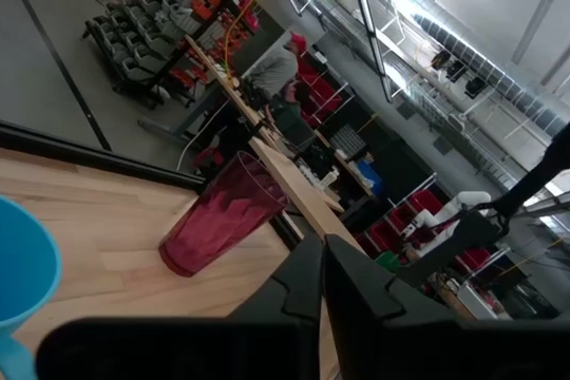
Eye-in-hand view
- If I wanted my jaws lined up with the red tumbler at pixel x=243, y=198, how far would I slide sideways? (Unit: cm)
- left 6.6 cm
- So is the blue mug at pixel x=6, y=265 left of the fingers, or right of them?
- left
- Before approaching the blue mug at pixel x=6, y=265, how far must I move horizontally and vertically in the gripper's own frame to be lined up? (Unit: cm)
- left 17.7 cm and down 5.2 cm
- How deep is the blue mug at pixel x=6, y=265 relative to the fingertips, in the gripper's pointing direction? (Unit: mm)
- 74 mm
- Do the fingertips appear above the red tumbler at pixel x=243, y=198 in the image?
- no
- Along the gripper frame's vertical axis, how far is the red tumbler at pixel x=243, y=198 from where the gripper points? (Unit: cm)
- down 8.5 cm
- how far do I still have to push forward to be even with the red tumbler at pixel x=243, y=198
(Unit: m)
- 0.270 m
